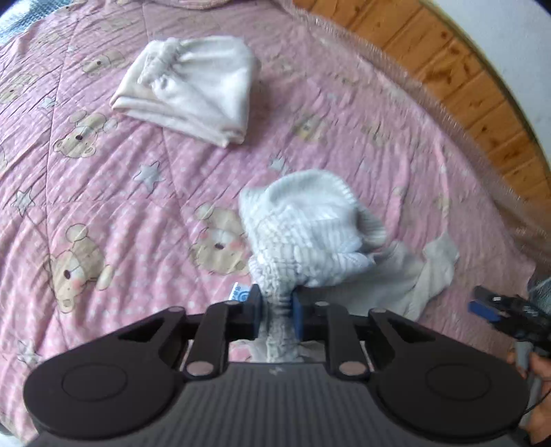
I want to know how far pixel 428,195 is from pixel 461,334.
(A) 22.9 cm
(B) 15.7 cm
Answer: A
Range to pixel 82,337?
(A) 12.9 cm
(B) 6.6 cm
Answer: A
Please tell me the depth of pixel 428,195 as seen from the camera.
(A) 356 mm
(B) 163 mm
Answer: A
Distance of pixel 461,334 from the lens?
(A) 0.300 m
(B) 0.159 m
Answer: A
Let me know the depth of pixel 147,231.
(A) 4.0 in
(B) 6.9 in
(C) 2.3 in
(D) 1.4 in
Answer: B
